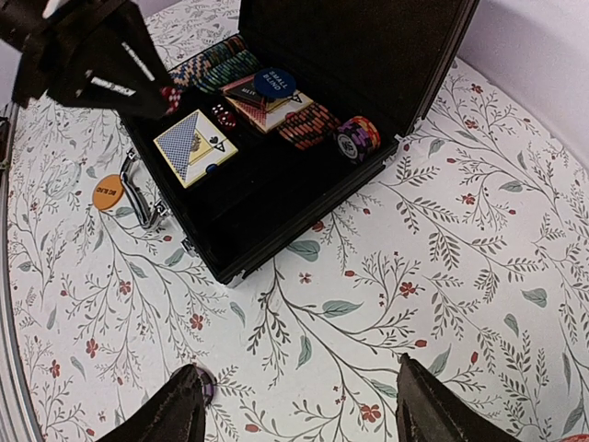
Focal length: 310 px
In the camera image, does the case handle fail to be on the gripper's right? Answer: Yes
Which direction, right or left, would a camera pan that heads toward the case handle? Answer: Left
